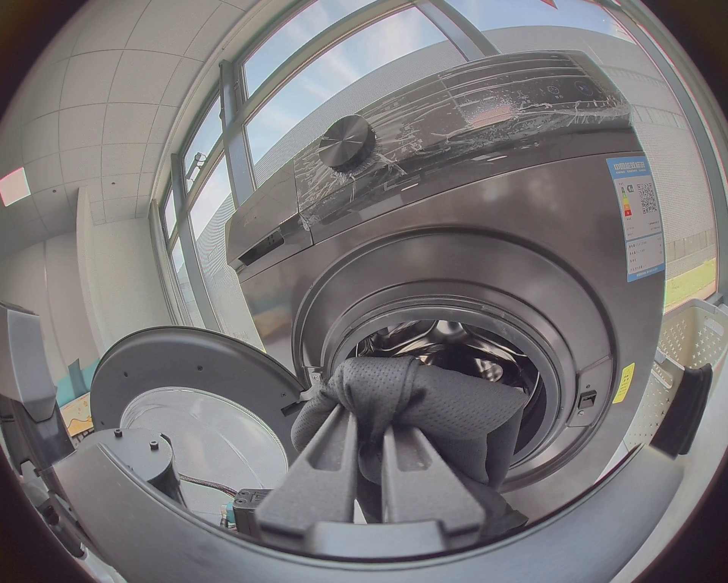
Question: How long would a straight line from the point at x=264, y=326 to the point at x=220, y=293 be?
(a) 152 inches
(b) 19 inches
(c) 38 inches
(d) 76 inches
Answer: d

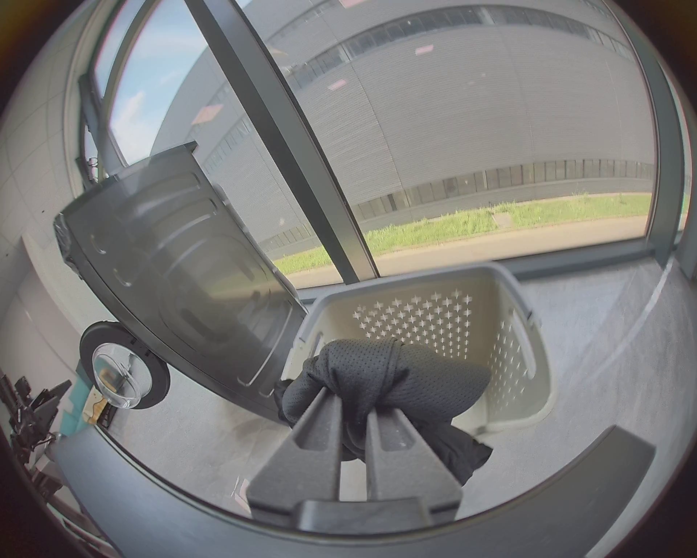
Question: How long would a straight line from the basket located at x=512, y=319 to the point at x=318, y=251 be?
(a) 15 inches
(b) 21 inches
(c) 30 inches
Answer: c

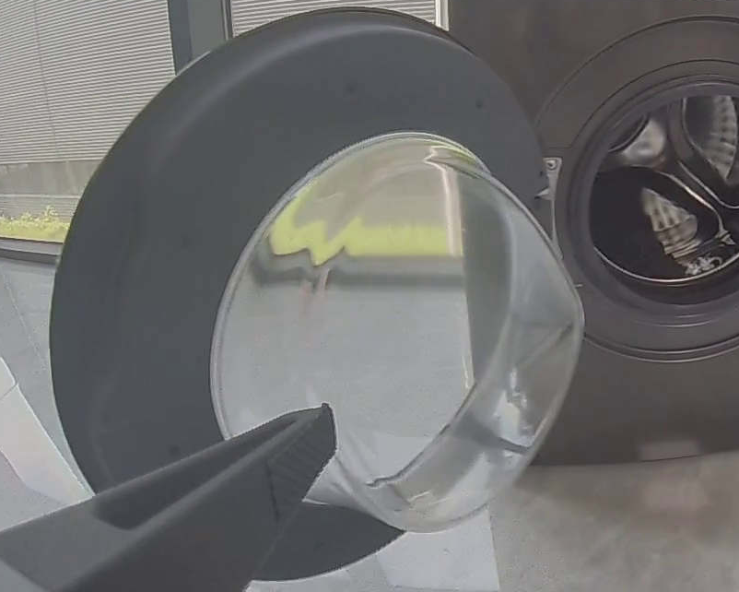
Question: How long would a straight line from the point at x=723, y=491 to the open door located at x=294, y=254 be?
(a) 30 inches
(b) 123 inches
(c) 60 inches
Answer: a

